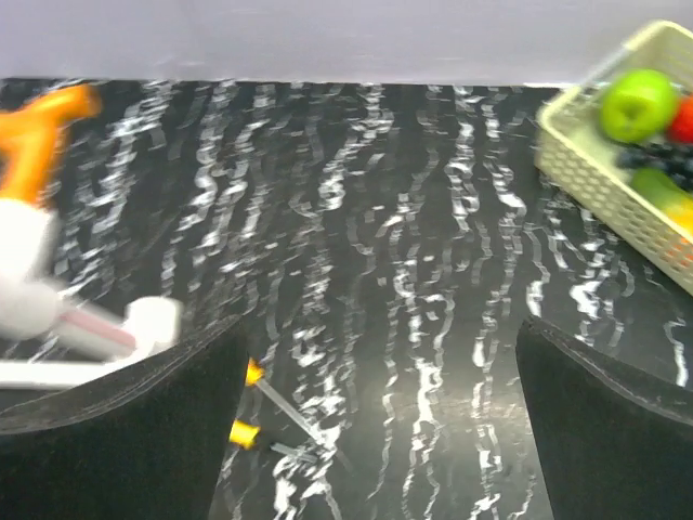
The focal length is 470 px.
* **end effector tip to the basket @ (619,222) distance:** 44.4 centimetres
